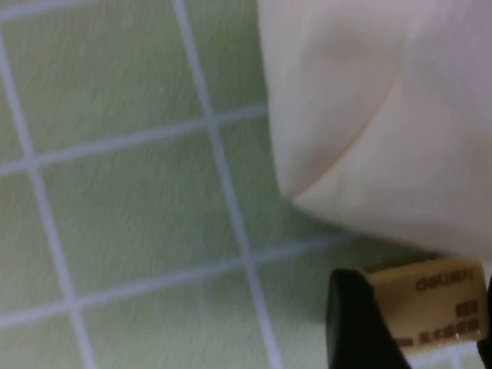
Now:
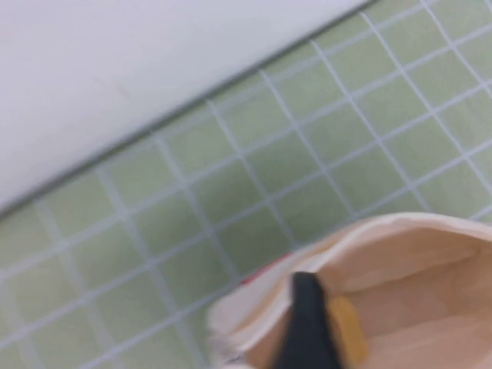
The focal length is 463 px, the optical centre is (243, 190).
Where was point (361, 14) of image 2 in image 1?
out of view
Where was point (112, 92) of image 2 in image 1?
out of view
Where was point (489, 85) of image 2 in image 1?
out of view
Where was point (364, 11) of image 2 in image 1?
out of view
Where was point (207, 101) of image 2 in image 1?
out of view
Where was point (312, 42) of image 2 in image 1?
out of view
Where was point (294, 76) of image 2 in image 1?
out of view
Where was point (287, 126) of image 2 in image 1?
out of view
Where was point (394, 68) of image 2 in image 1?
out of view
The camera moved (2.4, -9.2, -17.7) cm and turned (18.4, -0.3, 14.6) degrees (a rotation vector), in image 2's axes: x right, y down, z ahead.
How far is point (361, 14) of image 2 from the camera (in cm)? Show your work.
In image 1: out of view, so can't triangulate
Depth: about 42.1 cm
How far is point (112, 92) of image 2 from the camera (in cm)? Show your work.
In image 1: out of view, so can't triangulate
Depth: about 30.5 cm
